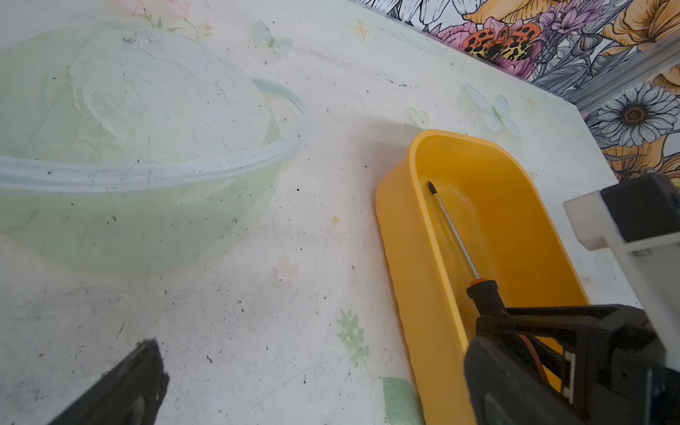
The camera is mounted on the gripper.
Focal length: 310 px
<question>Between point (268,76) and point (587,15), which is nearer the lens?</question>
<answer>The nearer one is point (268,76).</answer>
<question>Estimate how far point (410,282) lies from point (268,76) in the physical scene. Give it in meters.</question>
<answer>The distance is about 0.209 m.</answer>
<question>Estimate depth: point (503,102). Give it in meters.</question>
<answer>About 0.497 m from the camera.</answer>
